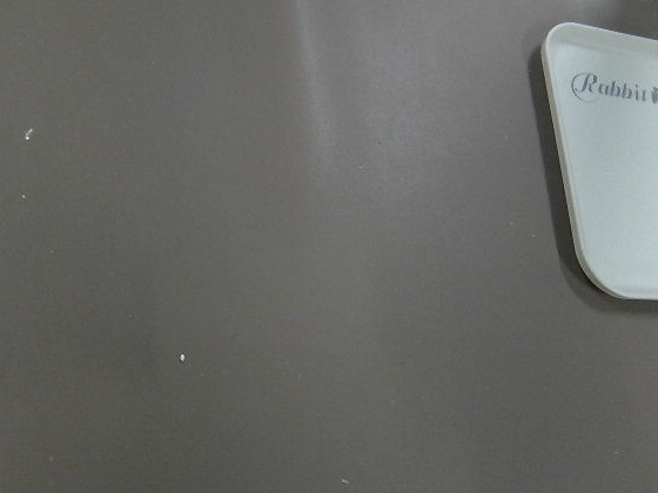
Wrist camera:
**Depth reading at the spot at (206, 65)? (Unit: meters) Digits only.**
0.338

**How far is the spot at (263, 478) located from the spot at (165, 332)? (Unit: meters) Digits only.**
0.089

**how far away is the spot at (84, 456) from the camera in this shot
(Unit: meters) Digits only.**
0.253

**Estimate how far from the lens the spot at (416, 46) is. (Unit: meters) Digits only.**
0.392

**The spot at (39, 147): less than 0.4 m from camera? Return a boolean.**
true

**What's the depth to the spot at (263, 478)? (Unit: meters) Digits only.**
0.272

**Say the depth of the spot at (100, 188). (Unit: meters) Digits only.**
0.296

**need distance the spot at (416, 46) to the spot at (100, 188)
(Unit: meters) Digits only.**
0.238

